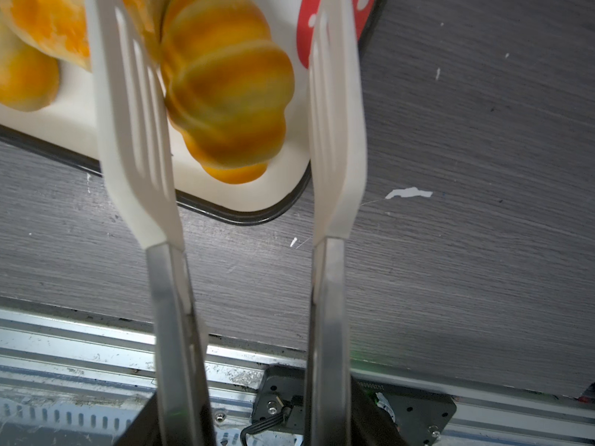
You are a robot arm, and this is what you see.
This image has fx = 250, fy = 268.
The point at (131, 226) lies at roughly 0.060 m from the camera.
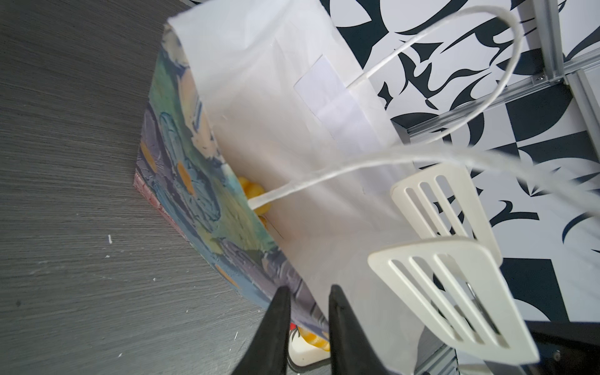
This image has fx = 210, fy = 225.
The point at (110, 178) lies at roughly 0.261 m from the camera.
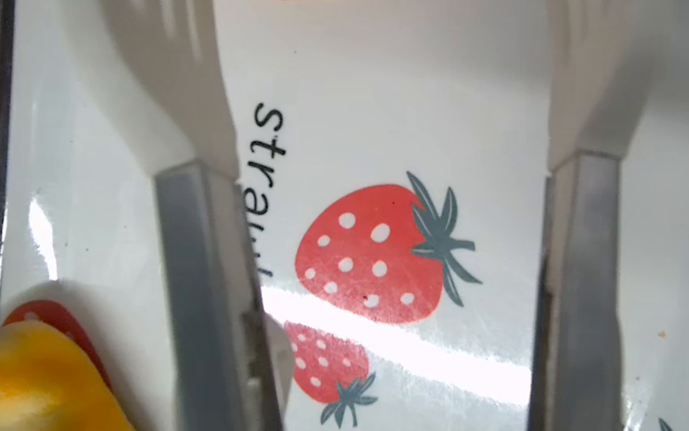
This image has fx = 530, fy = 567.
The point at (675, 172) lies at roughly 0.141 m from the camera.
